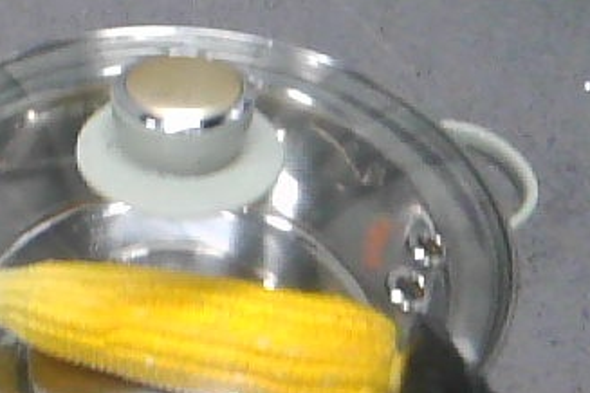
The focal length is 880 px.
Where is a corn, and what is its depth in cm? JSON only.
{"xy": [314, 357], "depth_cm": 33.1}
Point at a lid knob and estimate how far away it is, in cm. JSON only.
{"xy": [183, 112], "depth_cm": 27.2}
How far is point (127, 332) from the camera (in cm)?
34.3
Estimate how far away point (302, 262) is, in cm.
41.0
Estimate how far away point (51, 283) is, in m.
0.355
